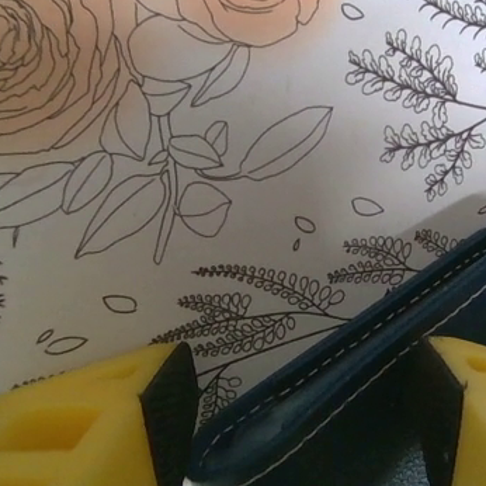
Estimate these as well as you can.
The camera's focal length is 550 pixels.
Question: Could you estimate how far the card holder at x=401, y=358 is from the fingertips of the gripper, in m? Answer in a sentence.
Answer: I estimate 0.017 m.

